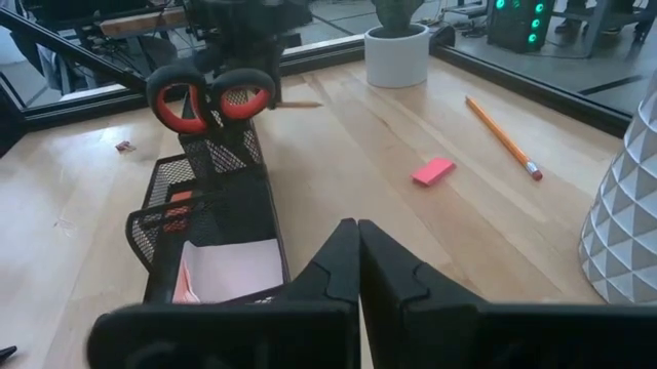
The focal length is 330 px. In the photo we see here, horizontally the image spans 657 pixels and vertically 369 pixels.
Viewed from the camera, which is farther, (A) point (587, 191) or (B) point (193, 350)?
(A) point (587, 191)

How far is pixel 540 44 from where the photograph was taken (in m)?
2.953

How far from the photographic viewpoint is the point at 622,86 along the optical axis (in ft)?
7.220

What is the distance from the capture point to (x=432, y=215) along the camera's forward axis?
0.282 m

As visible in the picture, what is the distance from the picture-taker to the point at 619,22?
2647mm

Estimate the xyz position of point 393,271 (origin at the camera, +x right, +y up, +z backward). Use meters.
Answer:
(0.014, -0.018, -0.072)

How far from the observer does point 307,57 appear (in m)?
0.636

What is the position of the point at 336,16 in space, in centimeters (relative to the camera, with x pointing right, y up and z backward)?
(11.9, 214.9, -425.8)

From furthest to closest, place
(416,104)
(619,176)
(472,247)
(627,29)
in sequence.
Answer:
(627,29)
(416,104)
(472,247)
(619,176)

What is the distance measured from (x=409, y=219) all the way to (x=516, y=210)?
0.290ft

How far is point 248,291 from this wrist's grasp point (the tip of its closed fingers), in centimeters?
14.2

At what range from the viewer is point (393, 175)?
1.097 feet

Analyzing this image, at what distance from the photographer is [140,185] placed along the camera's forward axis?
37.5cm

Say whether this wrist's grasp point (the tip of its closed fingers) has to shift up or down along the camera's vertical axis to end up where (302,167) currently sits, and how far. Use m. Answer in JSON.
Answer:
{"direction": "up", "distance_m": 0.038}

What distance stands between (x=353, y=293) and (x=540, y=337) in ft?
0.105

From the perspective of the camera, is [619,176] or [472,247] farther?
[472,247]

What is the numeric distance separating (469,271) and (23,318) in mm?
324

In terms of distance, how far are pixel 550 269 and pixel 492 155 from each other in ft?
0.485

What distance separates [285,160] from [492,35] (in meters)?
3.575

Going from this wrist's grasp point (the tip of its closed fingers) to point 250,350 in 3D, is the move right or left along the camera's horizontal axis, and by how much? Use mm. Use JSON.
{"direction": "left", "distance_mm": 19}

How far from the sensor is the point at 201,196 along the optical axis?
24.9cm

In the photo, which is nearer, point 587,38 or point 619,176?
point 619,176

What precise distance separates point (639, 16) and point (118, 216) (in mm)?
3779

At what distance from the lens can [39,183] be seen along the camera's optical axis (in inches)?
15.85

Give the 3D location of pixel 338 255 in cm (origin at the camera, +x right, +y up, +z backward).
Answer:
(0.3, -1.6, -7.8)

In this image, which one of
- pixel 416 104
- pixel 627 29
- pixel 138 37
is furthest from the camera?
pixel 627 29

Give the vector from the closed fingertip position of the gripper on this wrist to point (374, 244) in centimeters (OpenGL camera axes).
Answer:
(0.2, 0.3, 2.2)
